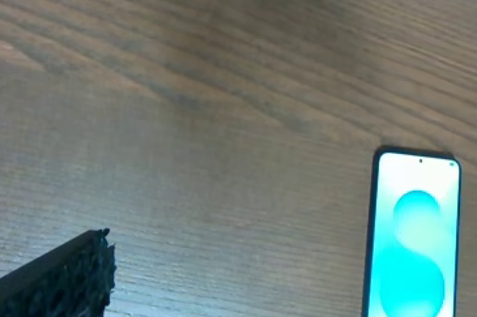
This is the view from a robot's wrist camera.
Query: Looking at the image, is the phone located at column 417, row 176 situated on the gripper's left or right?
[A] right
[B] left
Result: [A]
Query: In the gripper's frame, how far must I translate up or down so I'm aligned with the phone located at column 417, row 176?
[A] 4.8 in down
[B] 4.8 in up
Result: [A]
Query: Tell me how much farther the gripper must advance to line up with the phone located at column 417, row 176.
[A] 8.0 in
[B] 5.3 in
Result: [A]
